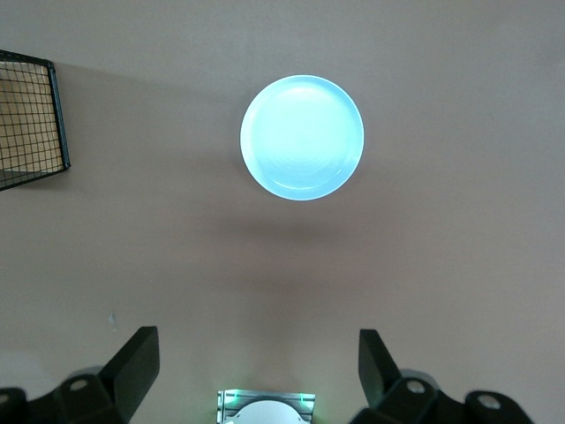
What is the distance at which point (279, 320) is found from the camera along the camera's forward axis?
0.63m

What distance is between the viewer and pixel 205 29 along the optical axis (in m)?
0.48

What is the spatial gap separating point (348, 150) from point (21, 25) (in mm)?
495

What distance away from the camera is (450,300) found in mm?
626

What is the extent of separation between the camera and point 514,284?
619 millimetres

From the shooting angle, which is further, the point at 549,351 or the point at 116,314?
the point at 549,351

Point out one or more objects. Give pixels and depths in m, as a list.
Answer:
- plate [301,138]: 0.527 m

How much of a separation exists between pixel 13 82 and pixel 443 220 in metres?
0.66

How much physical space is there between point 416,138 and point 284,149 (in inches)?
8.13

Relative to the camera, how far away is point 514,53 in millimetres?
496

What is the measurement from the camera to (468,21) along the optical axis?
0.48 meters

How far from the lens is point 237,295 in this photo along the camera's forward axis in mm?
612

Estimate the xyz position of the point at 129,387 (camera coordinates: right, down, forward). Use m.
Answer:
(-0.055, 0.062, 0.121)

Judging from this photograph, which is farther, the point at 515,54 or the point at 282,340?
the point at 282,340

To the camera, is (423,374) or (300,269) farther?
(423,374)

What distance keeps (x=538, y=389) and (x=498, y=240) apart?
0.37m

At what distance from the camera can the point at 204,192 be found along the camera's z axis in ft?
1.81

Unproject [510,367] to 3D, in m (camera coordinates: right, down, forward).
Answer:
(0.453, 0.308, 0.678)
